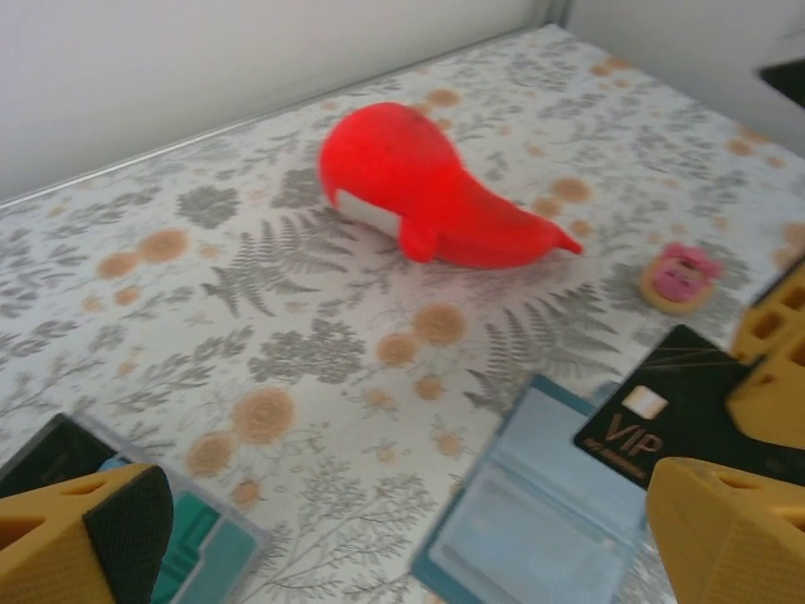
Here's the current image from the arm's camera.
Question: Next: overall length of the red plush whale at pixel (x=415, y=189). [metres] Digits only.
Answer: 0.179

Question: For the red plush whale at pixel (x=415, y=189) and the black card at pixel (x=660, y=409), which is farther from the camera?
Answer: red plush whale

